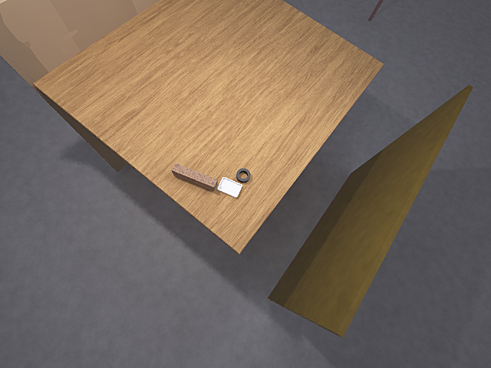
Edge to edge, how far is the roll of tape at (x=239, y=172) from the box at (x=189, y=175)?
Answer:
about 7.3 cm
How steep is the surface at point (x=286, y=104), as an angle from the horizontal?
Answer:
about 0 degrees
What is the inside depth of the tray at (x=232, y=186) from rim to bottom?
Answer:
about 0.8 cm
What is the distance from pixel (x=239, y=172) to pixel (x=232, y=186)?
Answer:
about 6.0 cm
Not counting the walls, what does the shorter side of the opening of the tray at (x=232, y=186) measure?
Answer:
about 4.8 cm
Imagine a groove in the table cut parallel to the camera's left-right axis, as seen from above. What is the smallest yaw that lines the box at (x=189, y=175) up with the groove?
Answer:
about 21 degrees
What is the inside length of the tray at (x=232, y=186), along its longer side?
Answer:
about 7.2 cm
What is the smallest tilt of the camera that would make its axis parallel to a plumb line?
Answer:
about 21 degrees
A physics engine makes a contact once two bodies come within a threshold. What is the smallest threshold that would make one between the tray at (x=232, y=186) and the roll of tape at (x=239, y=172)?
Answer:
about 1.0 cm
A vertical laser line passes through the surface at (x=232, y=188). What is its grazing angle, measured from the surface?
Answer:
about 90 degrees
